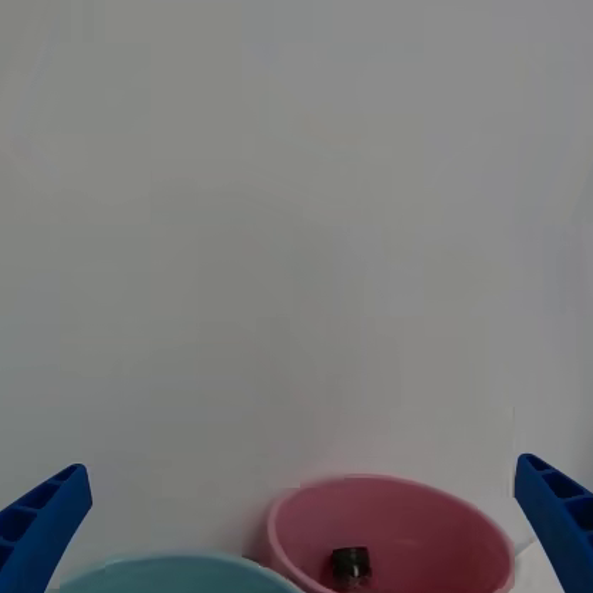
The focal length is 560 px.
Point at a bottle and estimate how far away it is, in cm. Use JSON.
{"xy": [351, 573], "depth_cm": 44.3}
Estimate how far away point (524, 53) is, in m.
0.51
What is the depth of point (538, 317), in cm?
64.2
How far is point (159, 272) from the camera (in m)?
0.32
